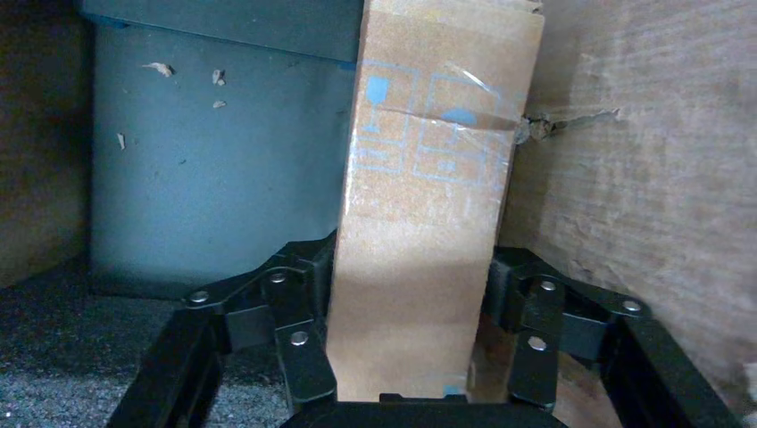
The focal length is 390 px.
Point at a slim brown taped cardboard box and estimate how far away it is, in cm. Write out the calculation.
Pixel: (448, 49)
Endpoints: (345, 190), (499, 208)
Span in the image = sqrt((499 - 345)^2 + (208 - 190)^2) = 155 px
Physical span ≈ 5.0 cm
Distance = focal length * physical span / span in the image = 390 * 5.0 / 155 = 12.6 cm
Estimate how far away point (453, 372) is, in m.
0.134
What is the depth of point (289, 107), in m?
0.274
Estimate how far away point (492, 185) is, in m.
0.125
